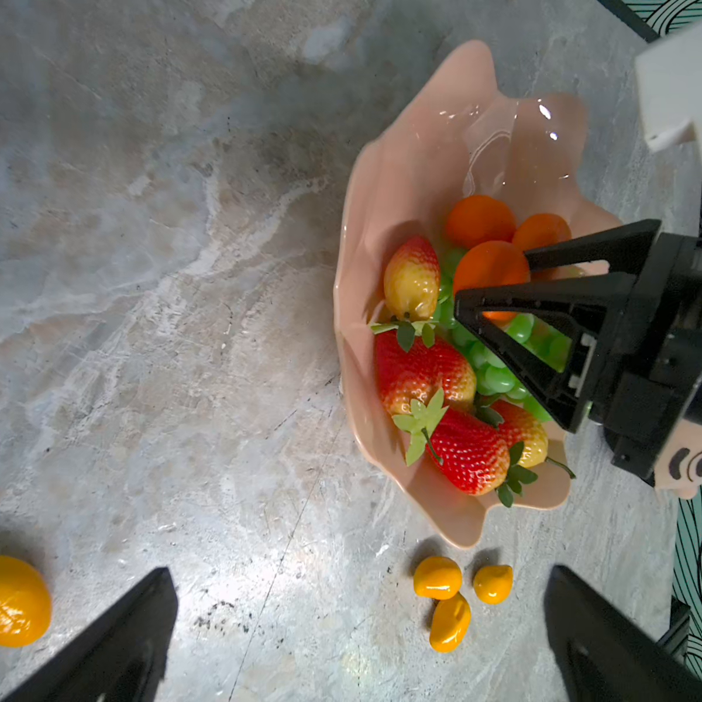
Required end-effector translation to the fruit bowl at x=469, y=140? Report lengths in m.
right by 0.064 / up by 0.091 / forward by 0.201
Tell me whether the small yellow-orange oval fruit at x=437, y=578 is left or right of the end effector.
right
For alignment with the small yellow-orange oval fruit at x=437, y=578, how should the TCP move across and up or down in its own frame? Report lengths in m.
right by 0.054 / down by 0.164
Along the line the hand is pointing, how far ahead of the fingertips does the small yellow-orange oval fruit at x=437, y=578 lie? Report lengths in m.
0.118
